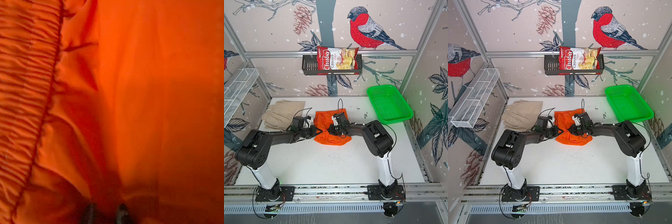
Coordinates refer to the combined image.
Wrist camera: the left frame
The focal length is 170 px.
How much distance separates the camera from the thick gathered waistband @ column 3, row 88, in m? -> 0.085 m, roughly.
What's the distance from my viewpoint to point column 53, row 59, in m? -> About 0.090 m.
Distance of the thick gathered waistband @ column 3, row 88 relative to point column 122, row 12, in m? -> Roughly 0.070 m in a straight line.
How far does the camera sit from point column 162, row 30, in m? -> 0.066 m or so.
